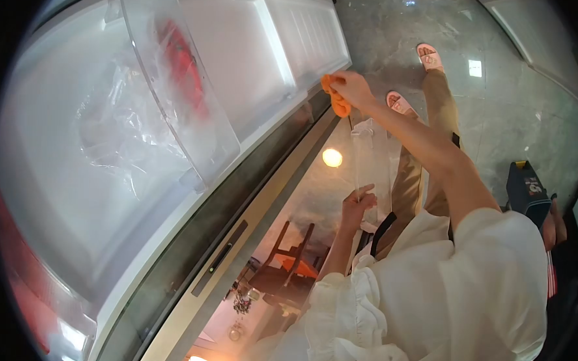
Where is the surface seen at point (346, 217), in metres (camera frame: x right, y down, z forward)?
(0.143, 0.093, 0.480)

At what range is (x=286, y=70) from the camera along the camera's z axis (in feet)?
1.337

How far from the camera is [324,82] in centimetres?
44.9

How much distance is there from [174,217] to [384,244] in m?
0.497

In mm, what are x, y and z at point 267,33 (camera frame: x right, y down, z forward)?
(-52, -326, 354)

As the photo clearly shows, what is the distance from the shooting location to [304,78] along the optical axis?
18.29 inches

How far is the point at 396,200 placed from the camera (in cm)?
60.0

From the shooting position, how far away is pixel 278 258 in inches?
100.70

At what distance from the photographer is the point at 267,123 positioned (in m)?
0.331

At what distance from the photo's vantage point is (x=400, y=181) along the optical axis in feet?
2.140

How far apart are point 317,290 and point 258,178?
36.4 centimetres

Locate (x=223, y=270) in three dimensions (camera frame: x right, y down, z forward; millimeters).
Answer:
(-153, 209, 412)

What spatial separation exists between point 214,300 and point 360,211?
0.438m

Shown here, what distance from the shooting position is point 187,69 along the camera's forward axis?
16.3 centimetres

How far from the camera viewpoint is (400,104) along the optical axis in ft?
2.809
